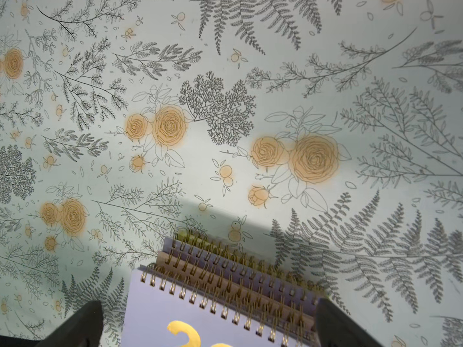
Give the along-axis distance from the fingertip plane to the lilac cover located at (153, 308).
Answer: about 2.0 inches
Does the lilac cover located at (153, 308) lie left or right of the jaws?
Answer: left
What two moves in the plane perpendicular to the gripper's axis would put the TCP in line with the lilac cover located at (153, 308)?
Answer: 1.6 inches to the left, then 2.7 inches down
